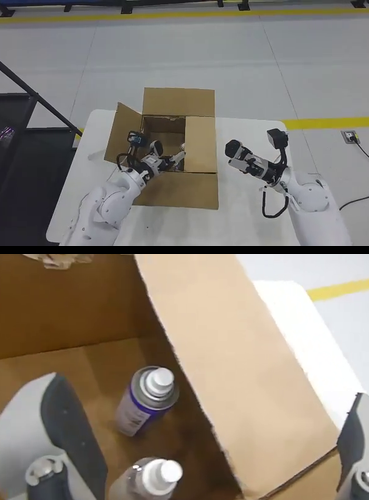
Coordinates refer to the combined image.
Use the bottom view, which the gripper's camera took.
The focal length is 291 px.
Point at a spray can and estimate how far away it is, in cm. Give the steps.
Position in the image: (149, 399)
Opposite edges: (130, 380), (157, 417)
Apparent size = √((157 - 130)² + (417 - 380)²) = 46 px
Real size ≈ 4.1 cm
Distance = focal length · real size / apparent size = 291 · 4.1 / 46 = 25.9 cm
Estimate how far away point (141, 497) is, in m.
0.21
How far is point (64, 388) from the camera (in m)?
0.11
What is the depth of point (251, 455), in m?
0.21
